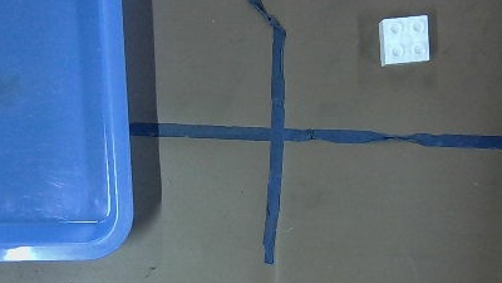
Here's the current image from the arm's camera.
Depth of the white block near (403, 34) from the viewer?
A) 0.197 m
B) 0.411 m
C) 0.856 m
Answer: B)
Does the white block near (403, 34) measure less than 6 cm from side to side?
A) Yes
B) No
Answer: A)
